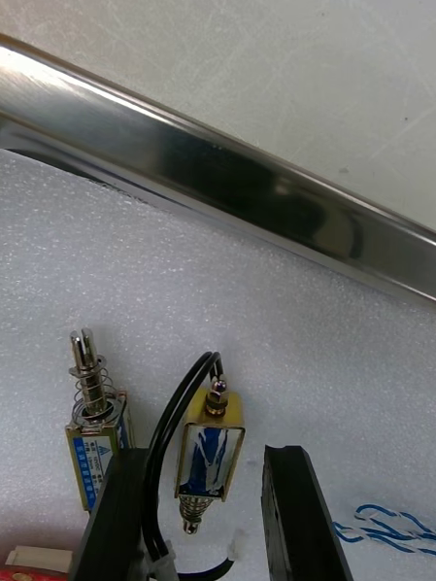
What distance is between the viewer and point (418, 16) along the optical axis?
8.3 centimetres

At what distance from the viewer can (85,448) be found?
102 mm

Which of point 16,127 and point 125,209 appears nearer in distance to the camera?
point 16,127

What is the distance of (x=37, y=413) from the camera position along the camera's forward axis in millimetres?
115

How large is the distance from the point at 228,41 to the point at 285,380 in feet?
0.294

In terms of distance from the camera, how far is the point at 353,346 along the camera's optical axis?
4.35 inches

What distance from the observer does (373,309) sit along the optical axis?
4.19 inches

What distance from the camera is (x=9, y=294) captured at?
0.101 m

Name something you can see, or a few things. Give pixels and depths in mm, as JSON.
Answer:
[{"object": "metal tray", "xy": [232, 187], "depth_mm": 72}]

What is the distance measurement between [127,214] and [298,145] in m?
0.045

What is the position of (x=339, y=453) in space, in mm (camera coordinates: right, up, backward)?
(39, -52, -124)

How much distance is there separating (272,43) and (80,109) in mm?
48

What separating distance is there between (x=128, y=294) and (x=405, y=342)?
0.080 metres

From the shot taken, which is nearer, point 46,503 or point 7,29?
point 7,29

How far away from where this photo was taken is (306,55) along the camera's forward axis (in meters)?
0.085

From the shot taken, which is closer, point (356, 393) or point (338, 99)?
point (338, 99)

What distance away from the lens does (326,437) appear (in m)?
0.122

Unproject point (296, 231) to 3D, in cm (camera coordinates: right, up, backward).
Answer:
(1.6, 1.2, -7.7)
